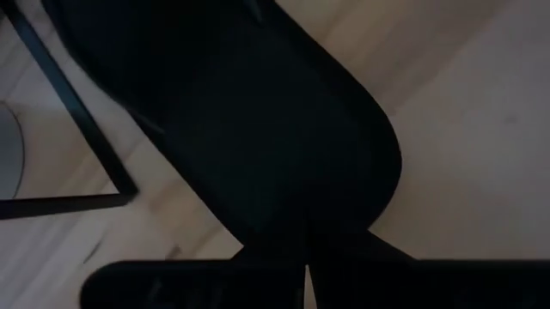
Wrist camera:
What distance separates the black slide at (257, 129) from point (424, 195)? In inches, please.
~3.1 in

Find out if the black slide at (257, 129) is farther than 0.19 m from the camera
no

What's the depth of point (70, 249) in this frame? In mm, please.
~170 mm

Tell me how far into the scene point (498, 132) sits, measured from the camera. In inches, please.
~4.2 in

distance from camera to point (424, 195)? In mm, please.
~113 mm

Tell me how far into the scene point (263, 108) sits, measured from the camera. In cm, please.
~13.2 cm

